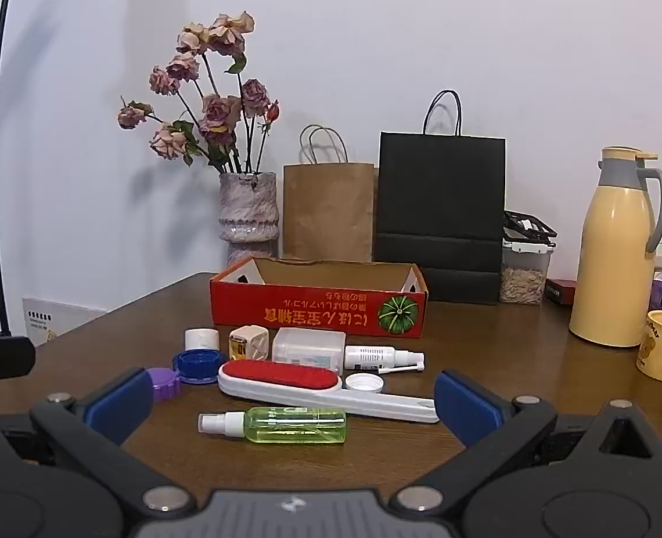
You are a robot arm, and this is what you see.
I need the actual distance from the spot at pixel x=139, y=519 to the brown wooden table at x=526, y=374, not the on-screen one. I need it in centimetres. Digits only.
54.0
camera to the open red cardboard box at x=319, y=310 longer than camera to the purple ridged lid at x=165, y=383? (Y/N)
Y
Range to the spot at pixel x=77, y=31, in centimetres? Digits only.
100.6
Need depth of the green spray bottle at x=277, y=424 from the camera. I need it in centimetres. Digits only.
34.6
The small yellow-and-white block at x=249, y=343 and the spot at pixel x=61, y=42: distance, in centimetres? Digits only.
121.1
